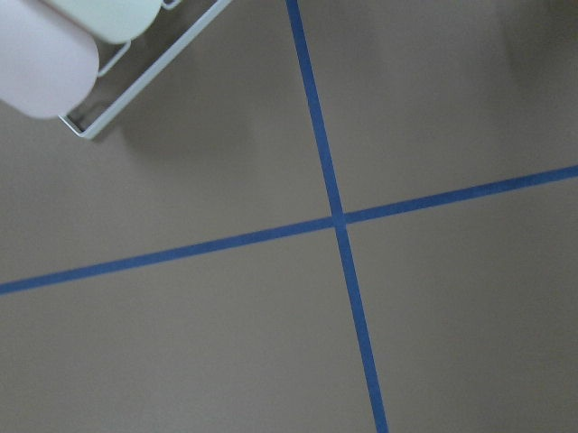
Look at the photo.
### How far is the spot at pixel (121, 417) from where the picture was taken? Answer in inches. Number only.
14.8

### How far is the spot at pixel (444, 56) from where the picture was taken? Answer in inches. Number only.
14.1

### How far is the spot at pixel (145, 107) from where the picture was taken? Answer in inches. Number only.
14.8

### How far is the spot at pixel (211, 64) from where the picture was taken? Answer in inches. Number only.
14.7

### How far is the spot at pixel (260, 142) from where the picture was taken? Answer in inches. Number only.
14.5

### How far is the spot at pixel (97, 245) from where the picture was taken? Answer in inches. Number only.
14.9

